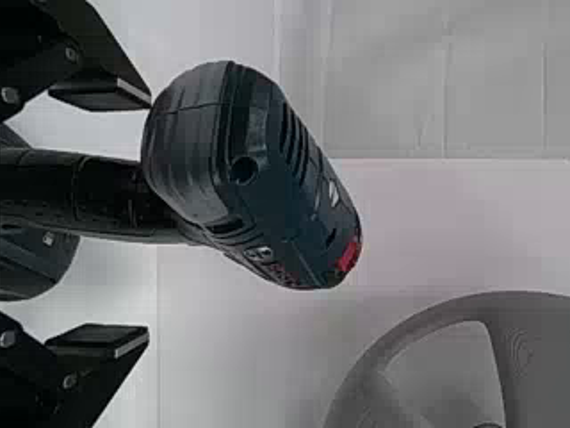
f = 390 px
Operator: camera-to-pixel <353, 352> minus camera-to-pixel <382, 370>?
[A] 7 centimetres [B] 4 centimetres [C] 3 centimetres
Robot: A
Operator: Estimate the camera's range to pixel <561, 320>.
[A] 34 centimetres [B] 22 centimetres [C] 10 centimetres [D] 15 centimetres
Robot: B
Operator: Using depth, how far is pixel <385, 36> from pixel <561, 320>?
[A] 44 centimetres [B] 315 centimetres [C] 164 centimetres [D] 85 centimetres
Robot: D
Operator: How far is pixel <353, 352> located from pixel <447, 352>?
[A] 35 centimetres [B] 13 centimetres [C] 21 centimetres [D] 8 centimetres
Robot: D
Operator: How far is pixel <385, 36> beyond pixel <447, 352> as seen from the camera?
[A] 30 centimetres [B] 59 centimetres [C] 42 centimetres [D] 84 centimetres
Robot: B
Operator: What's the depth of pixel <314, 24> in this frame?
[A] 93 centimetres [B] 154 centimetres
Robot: A
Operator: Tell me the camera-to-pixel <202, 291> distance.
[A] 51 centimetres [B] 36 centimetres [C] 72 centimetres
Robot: B
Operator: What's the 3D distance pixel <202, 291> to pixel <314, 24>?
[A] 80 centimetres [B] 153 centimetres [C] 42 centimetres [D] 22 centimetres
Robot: A
